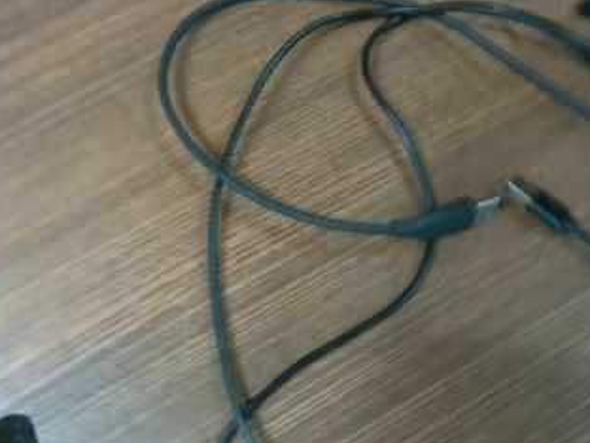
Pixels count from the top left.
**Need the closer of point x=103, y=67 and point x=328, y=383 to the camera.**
Point x=328, y=383

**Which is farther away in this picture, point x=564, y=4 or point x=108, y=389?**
Point x=564, y=4

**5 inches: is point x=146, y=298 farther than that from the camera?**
Yes

